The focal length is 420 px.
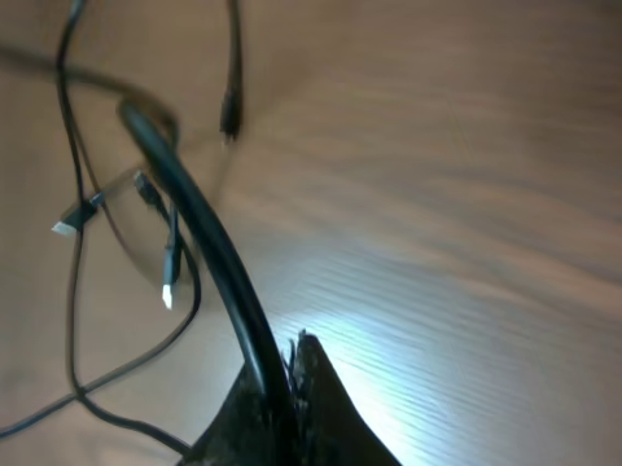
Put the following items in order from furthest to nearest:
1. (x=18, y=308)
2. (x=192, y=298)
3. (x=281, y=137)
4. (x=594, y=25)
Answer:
(x=18, y=308), (x=192, y=298), (x=281, y=137), (x=594, y=25)

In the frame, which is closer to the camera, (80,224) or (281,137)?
(281,137)

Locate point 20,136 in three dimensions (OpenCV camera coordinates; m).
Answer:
(-0.240, -0.080, 0.325)

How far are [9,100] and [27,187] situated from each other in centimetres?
7.5

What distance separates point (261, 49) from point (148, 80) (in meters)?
0.085

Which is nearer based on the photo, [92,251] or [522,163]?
[522,163]

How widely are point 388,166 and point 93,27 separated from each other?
0.233 metres

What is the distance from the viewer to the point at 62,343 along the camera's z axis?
0.326 m

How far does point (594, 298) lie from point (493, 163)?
0.233ft

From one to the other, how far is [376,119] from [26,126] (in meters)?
0.285

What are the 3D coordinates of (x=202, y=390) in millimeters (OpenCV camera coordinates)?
(-72, 104, 274)

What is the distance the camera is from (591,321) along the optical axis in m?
0.189

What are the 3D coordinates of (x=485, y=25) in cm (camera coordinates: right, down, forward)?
(7.8, -9.4, 19.4)

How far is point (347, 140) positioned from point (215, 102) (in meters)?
0.088

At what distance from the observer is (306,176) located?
23.3 centimetres

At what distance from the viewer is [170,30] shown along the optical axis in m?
0.259

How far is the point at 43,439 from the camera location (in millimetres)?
347

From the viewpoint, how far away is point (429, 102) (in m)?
0.206

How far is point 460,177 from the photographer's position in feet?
0.668

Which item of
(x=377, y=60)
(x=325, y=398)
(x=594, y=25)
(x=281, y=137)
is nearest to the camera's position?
(x=325, y=398)

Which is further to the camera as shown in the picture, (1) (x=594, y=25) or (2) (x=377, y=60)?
(2) (x=377, y=60)

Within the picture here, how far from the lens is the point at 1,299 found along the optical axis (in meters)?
0.353

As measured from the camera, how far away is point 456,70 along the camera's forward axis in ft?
0.656
